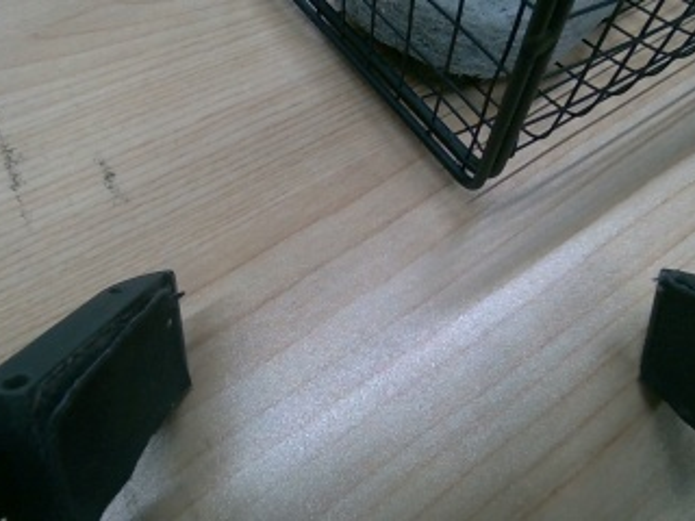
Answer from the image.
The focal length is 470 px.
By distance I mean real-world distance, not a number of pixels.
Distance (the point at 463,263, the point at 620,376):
0.039 m
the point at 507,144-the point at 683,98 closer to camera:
The point at 507,144
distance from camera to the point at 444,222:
0.112 m
